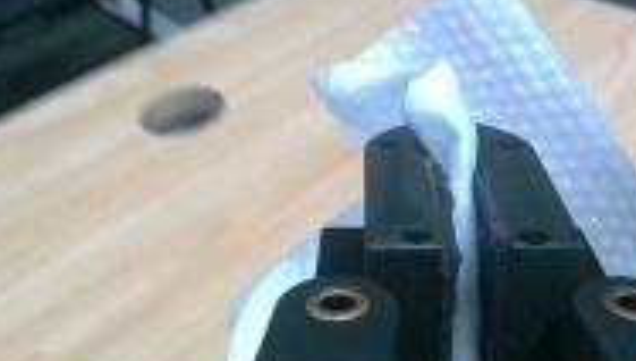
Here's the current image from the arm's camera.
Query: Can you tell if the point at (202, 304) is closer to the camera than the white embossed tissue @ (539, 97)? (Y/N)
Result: N
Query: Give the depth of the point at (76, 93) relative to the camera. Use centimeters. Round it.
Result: about 47cm
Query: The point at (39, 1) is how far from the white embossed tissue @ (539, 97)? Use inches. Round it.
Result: about 41in
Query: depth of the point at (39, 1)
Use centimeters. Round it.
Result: about 106cm
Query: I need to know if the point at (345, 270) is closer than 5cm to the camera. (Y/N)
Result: N
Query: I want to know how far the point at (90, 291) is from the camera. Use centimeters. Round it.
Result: about 34cm
